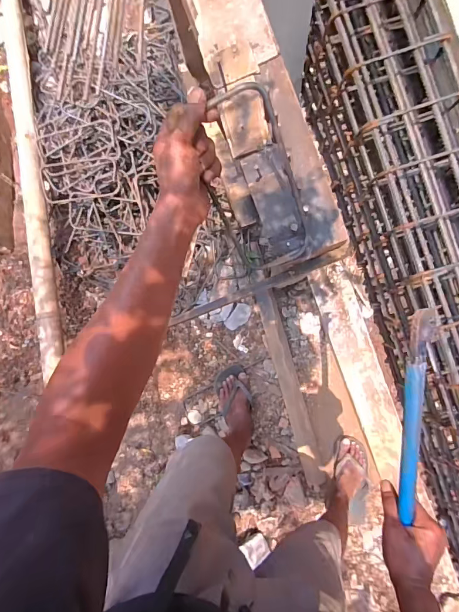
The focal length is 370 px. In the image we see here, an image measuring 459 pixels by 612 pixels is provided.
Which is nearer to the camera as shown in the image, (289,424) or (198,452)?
(198,452)

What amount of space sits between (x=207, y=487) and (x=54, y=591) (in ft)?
1.784

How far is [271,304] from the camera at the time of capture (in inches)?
52.12

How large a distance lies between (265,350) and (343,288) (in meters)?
0.354

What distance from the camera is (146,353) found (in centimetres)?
38.3

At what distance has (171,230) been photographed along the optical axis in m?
0.410

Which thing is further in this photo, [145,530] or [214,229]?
[214,229]

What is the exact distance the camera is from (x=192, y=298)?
4.451 feet

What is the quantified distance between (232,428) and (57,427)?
107.4 cm

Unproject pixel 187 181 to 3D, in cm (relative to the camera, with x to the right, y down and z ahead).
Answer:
(-4.7, -14.0, 41.4)

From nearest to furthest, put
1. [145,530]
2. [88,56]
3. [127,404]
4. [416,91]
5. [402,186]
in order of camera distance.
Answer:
[127,404]
[145,530]
[402,186]
[416,91]
[88,56]

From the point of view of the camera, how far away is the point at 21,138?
1.227 m

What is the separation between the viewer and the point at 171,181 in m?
0.412

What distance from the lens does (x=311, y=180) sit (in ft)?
1.938

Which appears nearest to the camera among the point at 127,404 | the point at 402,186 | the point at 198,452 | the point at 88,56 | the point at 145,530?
the point at 127,404

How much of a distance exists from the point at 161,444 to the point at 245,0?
124.8cm

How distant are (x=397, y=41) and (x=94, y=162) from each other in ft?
3.282

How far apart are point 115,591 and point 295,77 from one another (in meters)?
1.342

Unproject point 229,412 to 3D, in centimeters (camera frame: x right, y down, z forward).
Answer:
(0.1, 38.1, 132.7)

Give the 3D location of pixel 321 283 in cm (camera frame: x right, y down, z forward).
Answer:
(32.4, -7.8, 130.2)

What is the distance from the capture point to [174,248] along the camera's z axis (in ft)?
1.354

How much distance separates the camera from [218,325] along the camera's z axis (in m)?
1.358
